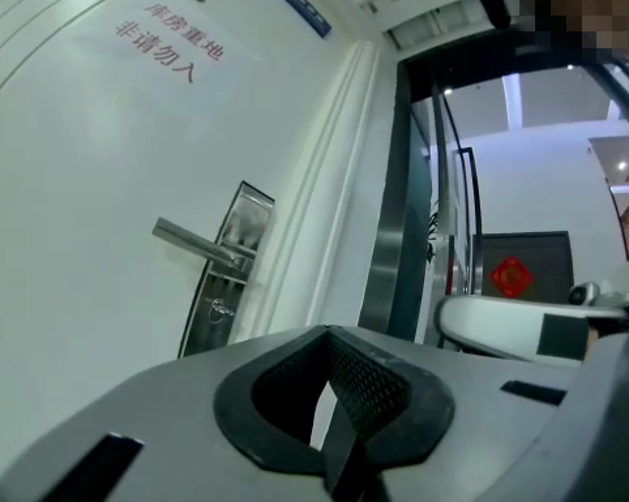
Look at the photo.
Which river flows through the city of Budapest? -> The Danube.
How much distance separates the camera from the point at (328, 258)? Roughly is fine. -> It's about 363 mm away.
Tell me which of the point at (218, 310) and the point at (265, 214) sits nearer to the lens. -> It looks like the point at (218, 310) is nearer.
Given the lock plate at (229, 260) and the point at (338, 88), return the one closer to the camera. -> The lock plate at (229, 260).
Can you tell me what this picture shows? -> It's a view over a grey and black gripper of a white door with a metal lever handle and red Chinese lettering, next to a dark-framed doorway leading to a room with a red diamond-shaped decoration.
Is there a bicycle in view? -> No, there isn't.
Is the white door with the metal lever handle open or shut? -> It looks shut.
